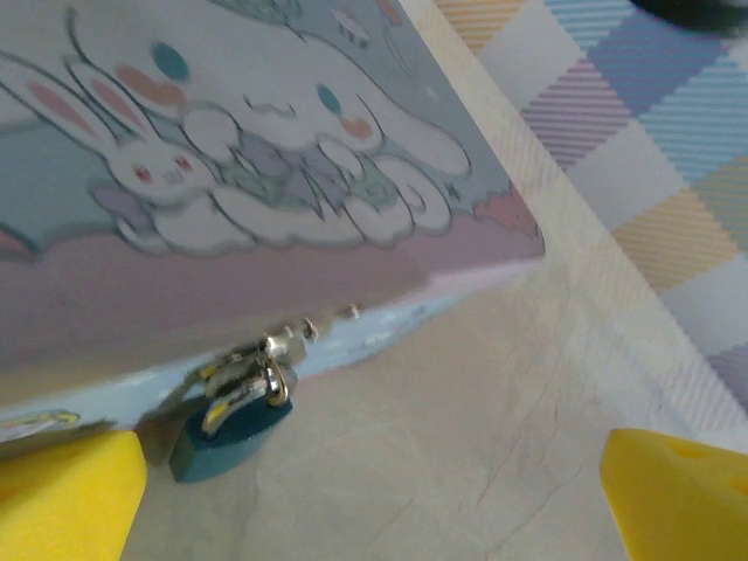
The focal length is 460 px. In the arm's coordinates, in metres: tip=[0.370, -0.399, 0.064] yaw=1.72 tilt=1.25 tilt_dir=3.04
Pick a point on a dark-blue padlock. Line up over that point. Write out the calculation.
Dark-blue padlock: at (231, 440)
Going straight down, the gripper lands at: (264, 505)
Error right in the image ≈ -0.020 m
Error up in the image ≈ 0.005 m
Image right, in the arm's axes = (cos(yaw), sin(yaw)) = (cos(1.72), sin(1.72)) = (-0.149, 0.989)
Image up, in the arm's axes = (-sin(yaw), cos(yaw)) = (-0.989, -0.149)
Move = error right · image right + error up · image up = -0.020 · (-0.149, 0.989) + 0.005 · (-0.989, -0.149) = (-0.002, -0.021) m
New position = tip + move = (0.370, -0.399) + (-0.002, -0.021) = (0.368, -0.420) m
Length of the move = √((-0.002)² + (-0.021)²) = 0.021 m
Lined up to begin with (within 0.02 m)? 0.021 ≥ 0.02, so no
